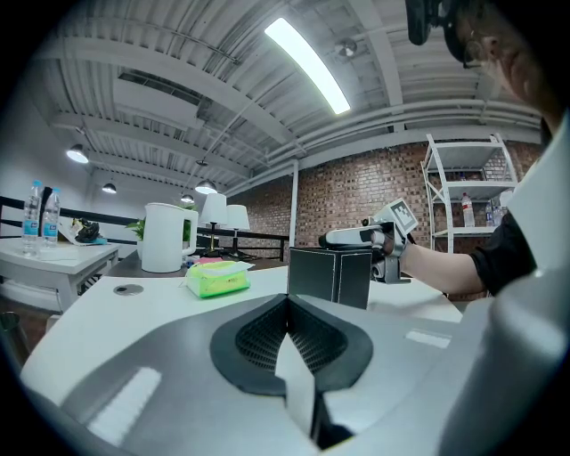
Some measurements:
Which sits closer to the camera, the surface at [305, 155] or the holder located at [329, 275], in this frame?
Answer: holder located at [329, 275]
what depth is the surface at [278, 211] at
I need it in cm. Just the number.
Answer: 331
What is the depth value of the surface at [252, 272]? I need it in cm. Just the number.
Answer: 49
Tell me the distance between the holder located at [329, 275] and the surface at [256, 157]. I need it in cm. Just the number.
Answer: 387
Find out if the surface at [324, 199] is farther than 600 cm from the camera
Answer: no
